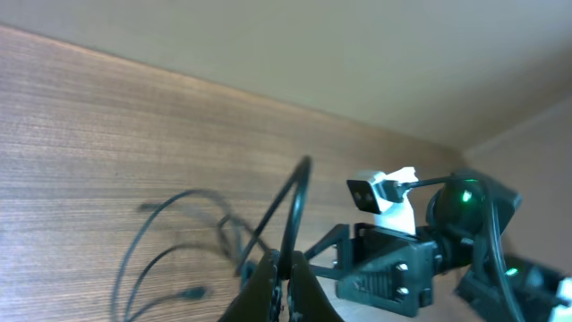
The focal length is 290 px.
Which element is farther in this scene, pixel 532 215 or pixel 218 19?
pixel 532 215

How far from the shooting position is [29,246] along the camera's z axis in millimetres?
288

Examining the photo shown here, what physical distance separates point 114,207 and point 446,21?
59.6 cm

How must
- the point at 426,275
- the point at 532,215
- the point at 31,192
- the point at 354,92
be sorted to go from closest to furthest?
the point at 426,275, the point at 31,192, the point at 354,92, the point at 532,215

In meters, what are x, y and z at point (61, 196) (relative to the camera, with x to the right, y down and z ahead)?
(-0.252, 0.040, 0.323)

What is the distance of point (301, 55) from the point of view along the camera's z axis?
0.521m

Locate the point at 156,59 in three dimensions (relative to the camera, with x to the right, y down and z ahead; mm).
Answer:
(-213, -167, 475)

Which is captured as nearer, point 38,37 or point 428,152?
point 38,37

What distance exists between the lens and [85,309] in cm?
28.6

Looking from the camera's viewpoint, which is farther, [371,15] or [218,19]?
[371,15]

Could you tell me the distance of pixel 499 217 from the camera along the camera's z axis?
28.6cm

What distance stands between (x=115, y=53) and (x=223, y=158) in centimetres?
23.6

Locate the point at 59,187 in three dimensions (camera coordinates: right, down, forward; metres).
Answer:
(-0.257, 0.030, 0.327)

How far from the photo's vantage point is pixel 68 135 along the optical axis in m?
0.359

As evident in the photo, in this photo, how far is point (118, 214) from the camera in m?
0.345

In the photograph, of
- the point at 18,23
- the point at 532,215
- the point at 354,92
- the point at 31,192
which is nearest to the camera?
the point at 31,192

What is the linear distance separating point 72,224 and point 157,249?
9.5 centimetres

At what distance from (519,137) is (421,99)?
1.408ft

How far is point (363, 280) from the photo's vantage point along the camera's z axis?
0.835 ft

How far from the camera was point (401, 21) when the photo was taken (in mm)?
492

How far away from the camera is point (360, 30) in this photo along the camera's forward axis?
0.494m

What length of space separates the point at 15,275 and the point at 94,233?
0.070 metres

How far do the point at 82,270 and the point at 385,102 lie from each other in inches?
25.09
